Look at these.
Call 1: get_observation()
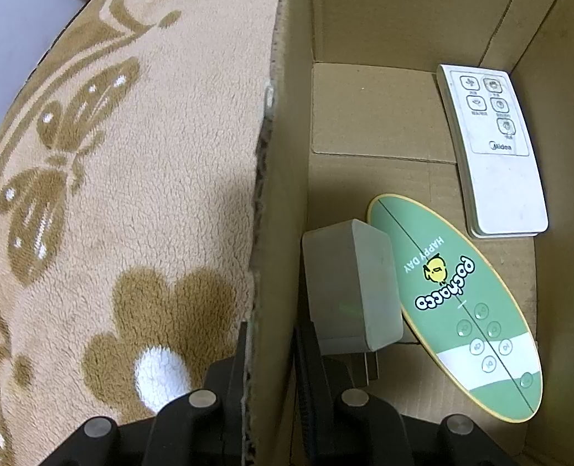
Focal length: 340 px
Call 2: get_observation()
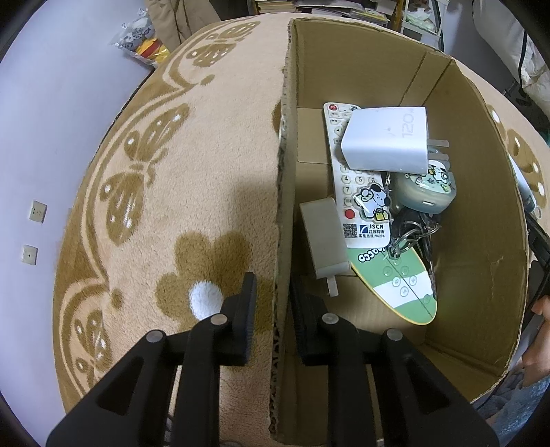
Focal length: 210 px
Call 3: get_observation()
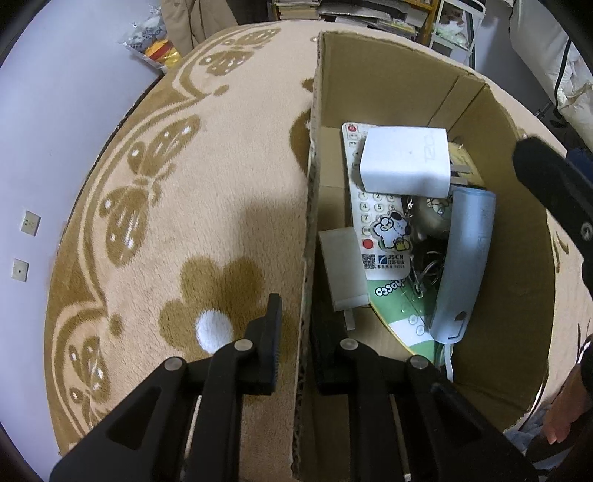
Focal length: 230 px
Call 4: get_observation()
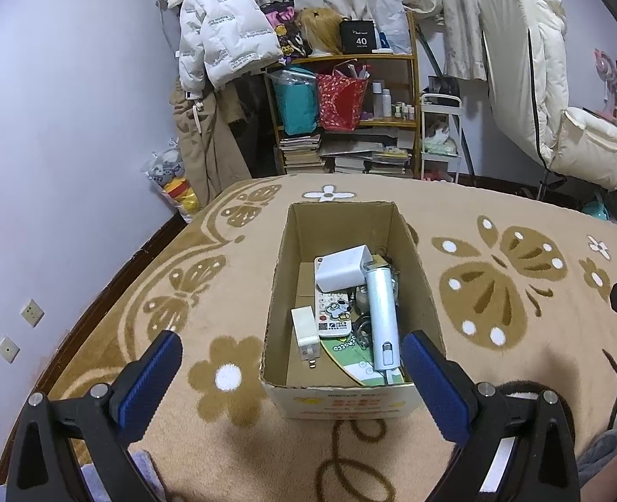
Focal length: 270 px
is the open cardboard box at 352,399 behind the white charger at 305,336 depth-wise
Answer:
nope
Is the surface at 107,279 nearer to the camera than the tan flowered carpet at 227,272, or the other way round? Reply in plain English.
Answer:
That's the tan flowered carpet at 227,272.
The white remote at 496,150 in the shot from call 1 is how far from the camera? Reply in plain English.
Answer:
Estimated at 16.1 centimetres.
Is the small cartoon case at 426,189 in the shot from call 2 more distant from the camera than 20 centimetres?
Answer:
nope
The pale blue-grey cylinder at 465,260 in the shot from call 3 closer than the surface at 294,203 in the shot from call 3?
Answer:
yep
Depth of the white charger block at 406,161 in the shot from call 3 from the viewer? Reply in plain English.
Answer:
It's 12.9 centimetres away.
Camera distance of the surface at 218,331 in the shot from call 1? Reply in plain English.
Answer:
Around 16.4 centimetres.
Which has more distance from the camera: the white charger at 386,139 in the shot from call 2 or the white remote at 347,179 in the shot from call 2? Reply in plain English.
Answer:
The white remote sits farther back.
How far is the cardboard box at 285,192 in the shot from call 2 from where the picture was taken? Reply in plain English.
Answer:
Around 6.9 centimetres.
